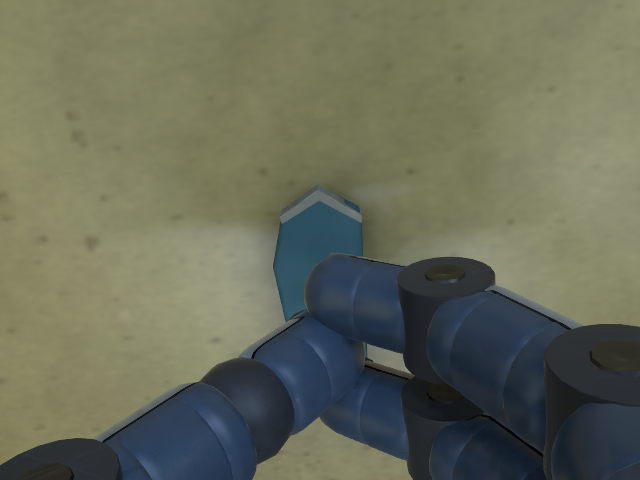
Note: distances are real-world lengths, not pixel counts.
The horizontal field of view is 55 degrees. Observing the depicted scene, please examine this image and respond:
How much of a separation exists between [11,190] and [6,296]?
1.21 inches

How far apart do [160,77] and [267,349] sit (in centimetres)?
7.7

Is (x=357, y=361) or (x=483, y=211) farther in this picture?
(x=483, y=211)

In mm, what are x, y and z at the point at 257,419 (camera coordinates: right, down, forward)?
(-10, 29, 98)

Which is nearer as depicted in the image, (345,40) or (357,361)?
(357,361)

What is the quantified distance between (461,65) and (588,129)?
0.118 ft

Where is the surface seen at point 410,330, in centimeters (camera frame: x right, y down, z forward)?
(1.5, 1.5, 10.0)

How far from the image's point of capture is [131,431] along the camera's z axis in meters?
0.09

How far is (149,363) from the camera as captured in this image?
0.574ft

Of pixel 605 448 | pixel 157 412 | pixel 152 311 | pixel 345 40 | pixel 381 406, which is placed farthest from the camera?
pixel 152 311

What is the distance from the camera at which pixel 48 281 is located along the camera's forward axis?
16.6 centimetres

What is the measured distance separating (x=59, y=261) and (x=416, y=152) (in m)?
0.10

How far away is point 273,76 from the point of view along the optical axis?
0.483 feet

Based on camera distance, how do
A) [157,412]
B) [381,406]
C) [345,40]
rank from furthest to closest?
[345,40], [381,406], [157,412]

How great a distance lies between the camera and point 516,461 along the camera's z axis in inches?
3.58

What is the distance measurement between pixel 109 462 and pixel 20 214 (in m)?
0.10

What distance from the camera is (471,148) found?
153mm

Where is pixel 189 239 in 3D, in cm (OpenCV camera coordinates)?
(-3.5, 0.0, 16.2)

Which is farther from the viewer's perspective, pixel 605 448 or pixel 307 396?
pixel 307 396

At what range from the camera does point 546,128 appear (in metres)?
0.15

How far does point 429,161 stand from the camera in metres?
0.15

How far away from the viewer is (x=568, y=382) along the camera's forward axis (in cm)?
6.9

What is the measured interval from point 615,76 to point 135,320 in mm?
139
